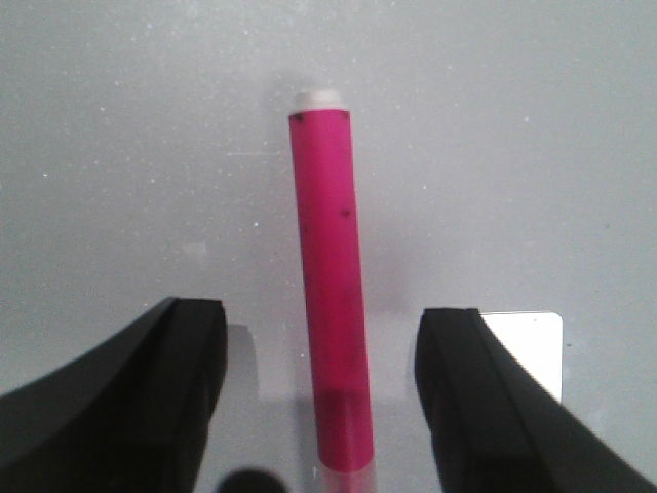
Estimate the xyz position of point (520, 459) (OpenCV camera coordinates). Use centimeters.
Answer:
(2.8, 3.4, 7.3)

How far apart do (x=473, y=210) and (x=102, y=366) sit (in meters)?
0.103

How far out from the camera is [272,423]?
0.145m

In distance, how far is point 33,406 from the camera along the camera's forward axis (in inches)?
2.59

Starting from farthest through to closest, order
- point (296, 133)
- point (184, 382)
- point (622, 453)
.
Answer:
1. point (622, 453)
2. point (296, 133)
3. point (184, 382)

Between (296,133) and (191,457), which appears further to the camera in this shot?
(296,133)

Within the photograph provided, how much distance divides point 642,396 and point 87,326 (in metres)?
0.161

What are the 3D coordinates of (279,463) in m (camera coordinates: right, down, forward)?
(-0.014, 0.069, 0.146)

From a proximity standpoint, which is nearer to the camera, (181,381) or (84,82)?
(181,381)

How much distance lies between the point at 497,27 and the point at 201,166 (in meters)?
0.089

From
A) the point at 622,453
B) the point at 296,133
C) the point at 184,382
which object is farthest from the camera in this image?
the point at 622,453

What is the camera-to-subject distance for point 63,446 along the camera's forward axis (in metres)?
0.061

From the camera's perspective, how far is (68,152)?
13.6 centimetres

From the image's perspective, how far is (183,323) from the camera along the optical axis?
100 mm

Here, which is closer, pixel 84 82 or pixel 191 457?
pixel 191 457

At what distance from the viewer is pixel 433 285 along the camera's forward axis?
0.472 ft

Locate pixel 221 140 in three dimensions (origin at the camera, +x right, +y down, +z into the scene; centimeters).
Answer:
(-3.0, -2.3, 13.7)

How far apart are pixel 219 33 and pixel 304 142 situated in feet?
0.131

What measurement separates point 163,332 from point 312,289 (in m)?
0.043

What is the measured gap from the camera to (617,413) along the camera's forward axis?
150mm

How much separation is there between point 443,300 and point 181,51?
0.327 ft

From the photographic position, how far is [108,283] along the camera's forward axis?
13.9 centimetres

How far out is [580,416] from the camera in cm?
15.0
